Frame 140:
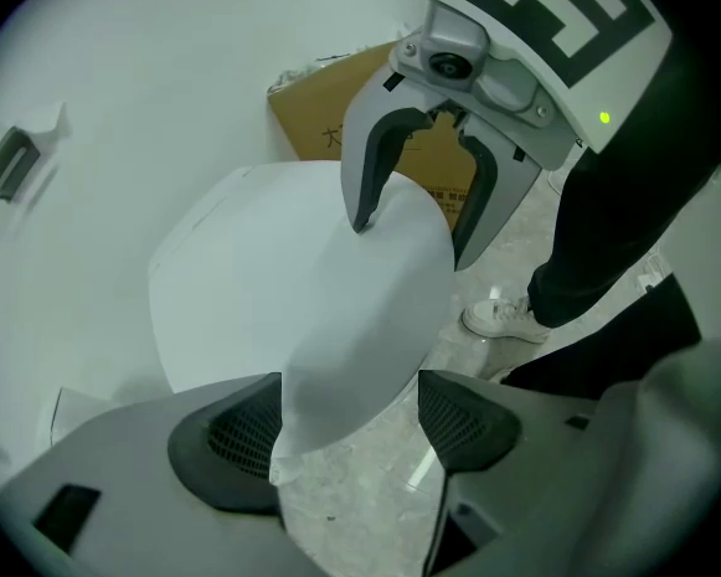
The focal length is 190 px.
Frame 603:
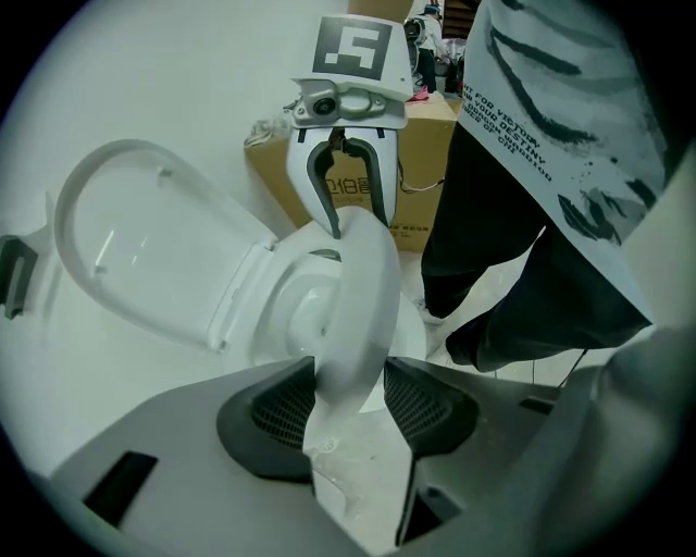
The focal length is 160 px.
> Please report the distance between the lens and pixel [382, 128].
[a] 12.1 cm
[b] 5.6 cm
a
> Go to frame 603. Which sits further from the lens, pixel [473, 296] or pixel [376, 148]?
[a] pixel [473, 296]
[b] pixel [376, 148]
a
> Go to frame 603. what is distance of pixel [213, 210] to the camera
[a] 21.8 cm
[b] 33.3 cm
b
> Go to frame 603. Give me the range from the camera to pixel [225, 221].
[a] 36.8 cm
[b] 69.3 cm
a
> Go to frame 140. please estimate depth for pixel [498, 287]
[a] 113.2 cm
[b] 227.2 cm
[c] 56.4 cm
c
